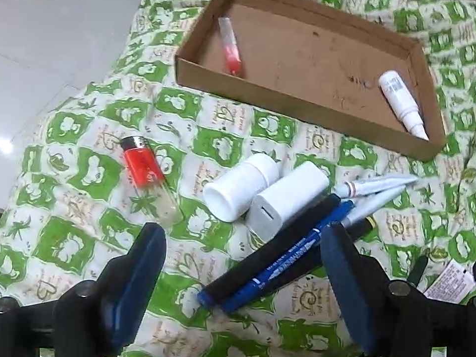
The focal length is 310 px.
Measuring sideways from the red lighter @ (148, 178), which edge of the frame, left or right, could a ruler reach in the shortest distance?
=> left
Would it be accurate to say the red-tipped tube @ (231, 46) is farther from the camera than the white pill bottle @ (240, 188)?
=> yes
With two side-by-side cameras at this spot, which would have the smaller pixel offset between views: the red-tipped tube @ (231, 46) or the white pill bottle @ (240, 188)?
=> the red-tipped tube
Sweeping the red lighter @ (148, 178) away from the red-tipped tube @ (231, 46) means moving it which way in the image, left or right?
=> left
